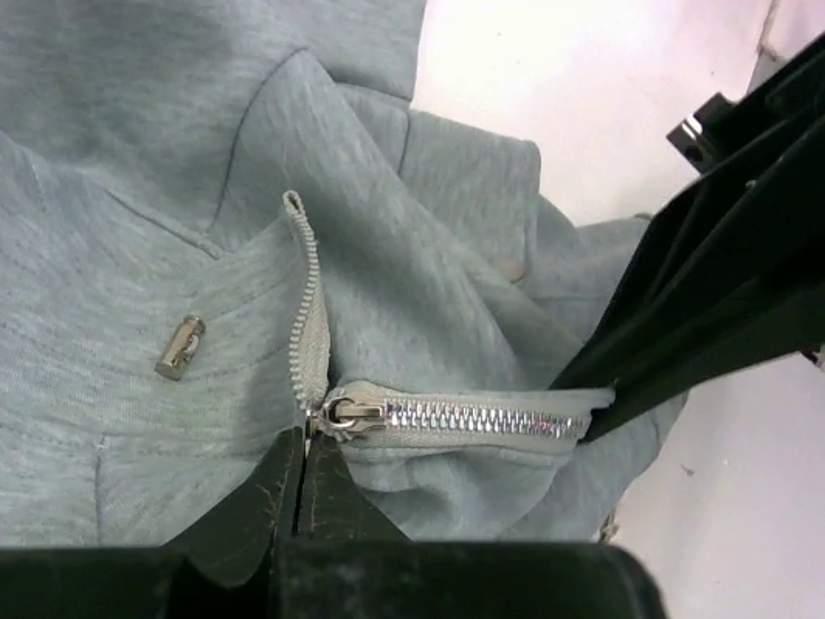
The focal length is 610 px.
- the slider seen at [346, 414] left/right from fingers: 9mm to the right
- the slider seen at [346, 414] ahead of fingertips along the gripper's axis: 11mm
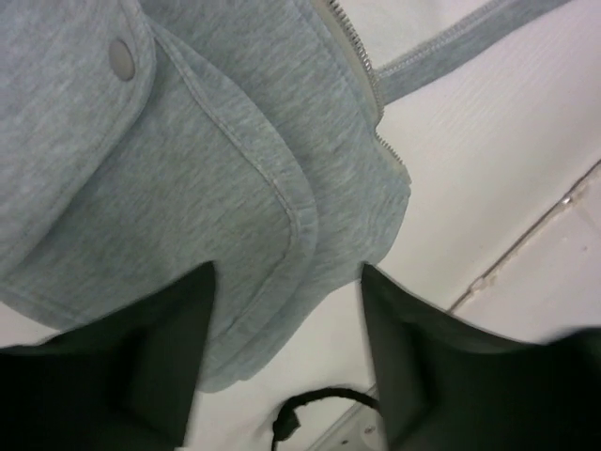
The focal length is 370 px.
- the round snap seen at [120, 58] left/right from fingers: 72mm to the left
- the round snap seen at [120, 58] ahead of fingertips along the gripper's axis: 74mm
